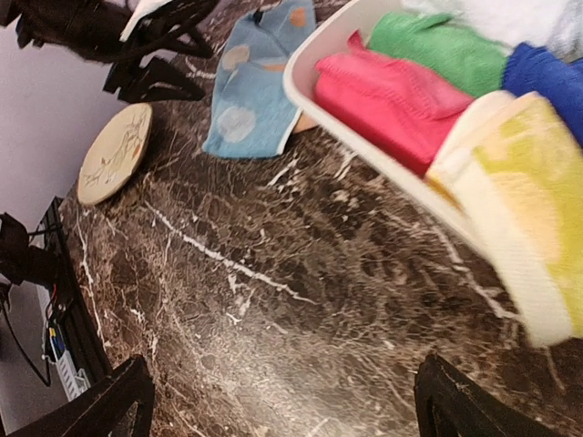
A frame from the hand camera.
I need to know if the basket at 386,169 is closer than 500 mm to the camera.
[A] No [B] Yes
[B] Yes
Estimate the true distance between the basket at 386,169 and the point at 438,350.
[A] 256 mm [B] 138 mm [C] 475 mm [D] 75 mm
[B] 138 mm
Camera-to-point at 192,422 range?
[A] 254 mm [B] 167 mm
[A] 254 mm
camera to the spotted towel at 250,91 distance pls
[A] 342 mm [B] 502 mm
[A] 342 mm
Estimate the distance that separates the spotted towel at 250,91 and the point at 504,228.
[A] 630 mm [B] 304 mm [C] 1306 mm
[B] 304 mm
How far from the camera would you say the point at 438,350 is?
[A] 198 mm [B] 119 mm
[A] 198 mm
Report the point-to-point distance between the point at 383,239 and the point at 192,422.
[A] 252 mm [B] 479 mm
[A] 252 mm
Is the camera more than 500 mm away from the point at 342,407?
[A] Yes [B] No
[B] No
